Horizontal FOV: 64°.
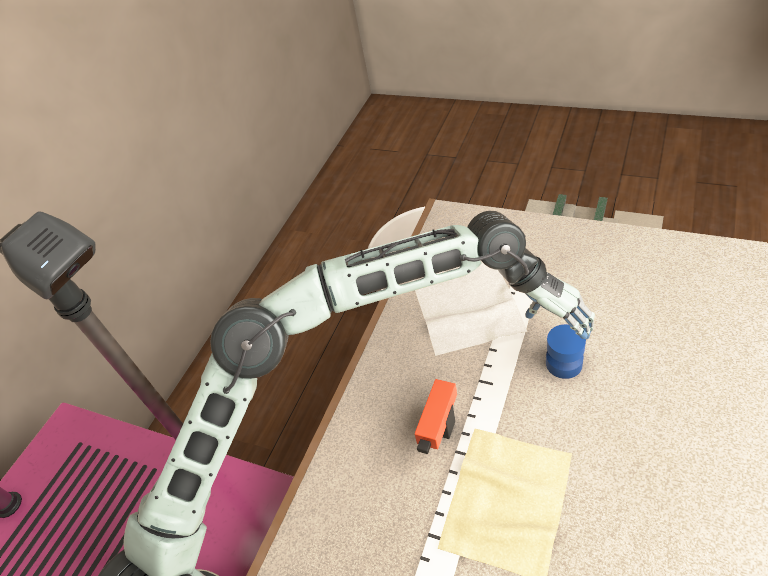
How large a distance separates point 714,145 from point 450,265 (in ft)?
7.526

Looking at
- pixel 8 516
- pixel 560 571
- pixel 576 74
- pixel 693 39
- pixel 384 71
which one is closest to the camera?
pixel 560 571

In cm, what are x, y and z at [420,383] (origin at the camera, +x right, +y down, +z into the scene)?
(7.3, 19.2, 124.4)

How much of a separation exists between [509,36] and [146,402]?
8.146 feet

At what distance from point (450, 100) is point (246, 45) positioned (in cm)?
128.1

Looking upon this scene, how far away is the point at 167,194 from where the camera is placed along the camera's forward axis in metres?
2.109

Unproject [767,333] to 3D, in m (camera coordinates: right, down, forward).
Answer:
(0.738, 0.088, 1.192)

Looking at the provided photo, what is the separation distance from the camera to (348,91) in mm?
3207

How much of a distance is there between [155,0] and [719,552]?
6.638ft

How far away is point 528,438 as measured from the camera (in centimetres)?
113.0

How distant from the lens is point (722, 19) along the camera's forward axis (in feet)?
8.333

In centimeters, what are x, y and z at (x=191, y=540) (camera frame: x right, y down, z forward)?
(-30.5, 40.0, 98.0)

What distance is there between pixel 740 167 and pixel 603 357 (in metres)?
1.873

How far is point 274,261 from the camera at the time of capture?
8.834 feet

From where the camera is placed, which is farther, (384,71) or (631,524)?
(384,71)

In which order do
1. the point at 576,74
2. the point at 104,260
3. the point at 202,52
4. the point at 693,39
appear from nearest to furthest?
the point at 104,260, the point at 202,52, the point at 693,39, the point at 576,74

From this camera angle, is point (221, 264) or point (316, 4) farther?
point (316, 4)

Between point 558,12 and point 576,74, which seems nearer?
point 558,12

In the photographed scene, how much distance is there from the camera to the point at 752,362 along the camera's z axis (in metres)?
1.157

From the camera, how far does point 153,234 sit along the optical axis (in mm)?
2080

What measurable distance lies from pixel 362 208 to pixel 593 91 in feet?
4.129

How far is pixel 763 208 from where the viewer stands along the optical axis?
2.439 metres

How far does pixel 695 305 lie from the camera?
4.137 feet
